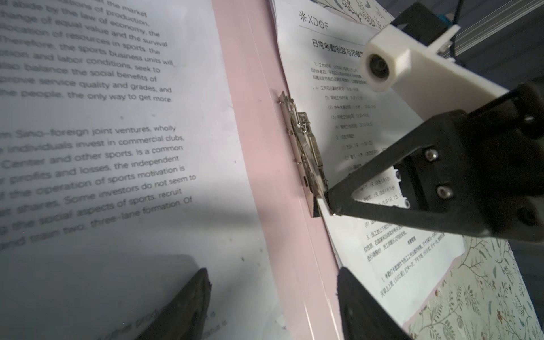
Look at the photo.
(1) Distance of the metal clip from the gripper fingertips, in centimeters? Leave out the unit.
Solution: 8.5
